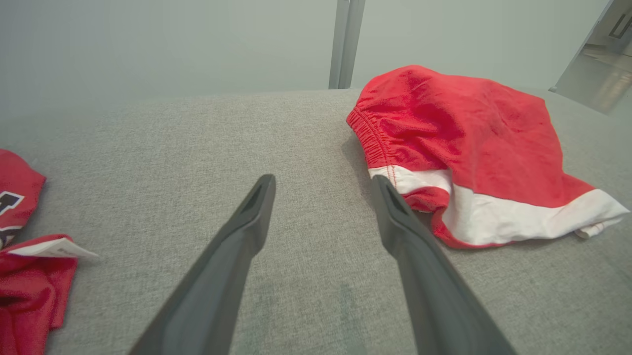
**Question:** What distance is the surface at <160, 65> from the camera at in inches? Digits only.
**Answer:** 21.5

**Question:** Could you work out the distance between the surface at <85, 149> and the surface at <564, 322> in inches? Digits only.
**Answer:** 16.5

**Question:** Could you estimate how far the surface at <175, 24> is from the camera in inches? Digits only.
**Answer:** 19.9

**Question:** How far does the camera sit from the surface at <85, 149> in inches? Digits only.
**Answer:** 9.0

**Question:** What's the camera depth reading for the surface at <75, 163> in inches? Digits only.
**Answer:** 8.4

